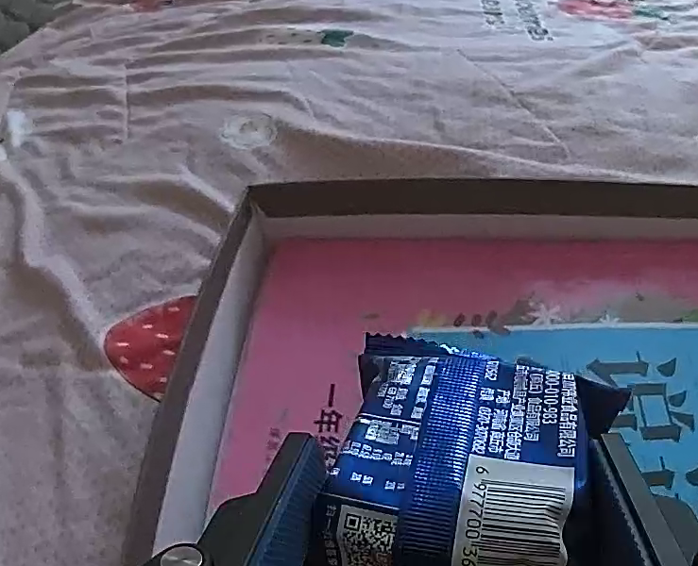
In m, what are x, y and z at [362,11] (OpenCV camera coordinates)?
(0.004, -0.224, 0.448)

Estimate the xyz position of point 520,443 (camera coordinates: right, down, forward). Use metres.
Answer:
(0.034, 0.033, 0.111)

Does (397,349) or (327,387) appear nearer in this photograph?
(397,349)

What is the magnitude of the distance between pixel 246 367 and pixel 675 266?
0.595 ft

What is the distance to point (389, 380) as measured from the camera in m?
0.131

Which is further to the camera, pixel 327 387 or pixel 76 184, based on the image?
pixel 76 184

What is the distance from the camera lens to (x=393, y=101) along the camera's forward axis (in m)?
0.330

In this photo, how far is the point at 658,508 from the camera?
8.1 cm

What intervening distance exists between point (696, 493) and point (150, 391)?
0.197m

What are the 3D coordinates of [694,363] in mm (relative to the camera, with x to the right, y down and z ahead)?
(127, 30, 187)

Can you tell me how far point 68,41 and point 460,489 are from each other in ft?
1.887

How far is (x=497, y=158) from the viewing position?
274 mm

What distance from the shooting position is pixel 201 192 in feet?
0.946

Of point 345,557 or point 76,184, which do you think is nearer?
point 345,557

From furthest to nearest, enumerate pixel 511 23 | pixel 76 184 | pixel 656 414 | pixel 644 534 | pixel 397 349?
pixel 511 23
pixel 76 184
pixel 656 414
pixel 397 349
pixel 644 534

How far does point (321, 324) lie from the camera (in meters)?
0.224

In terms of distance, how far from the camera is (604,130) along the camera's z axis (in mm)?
290

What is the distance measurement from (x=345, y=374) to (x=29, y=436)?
131mm

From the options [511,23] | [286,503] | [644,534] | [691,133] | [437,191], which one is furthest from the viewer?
[511,23]

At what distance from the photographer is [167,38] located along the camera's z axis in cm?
46.3

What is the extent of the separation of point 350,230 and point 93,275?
0.125 metres

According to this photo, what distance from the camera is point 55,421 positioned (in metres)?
0.207

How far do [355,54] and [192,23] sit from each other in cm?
19.2
